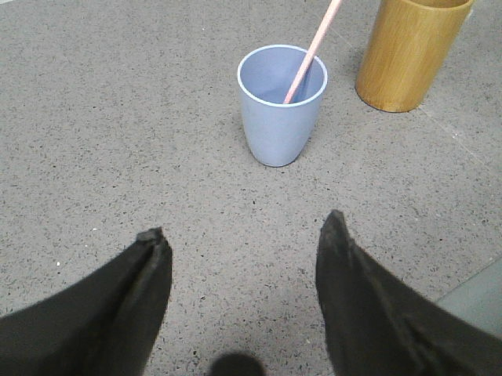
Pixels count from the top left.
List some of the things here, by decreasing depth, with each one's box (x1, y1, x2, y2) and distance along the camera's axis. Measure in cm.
- brown cup: [355, 0, 474, 112], 37.3 cm
- light blue cup: [238, 45, 328, 167], 34.3 cm
- pink straw: [283, 0, 342, 104], 33.9 cm

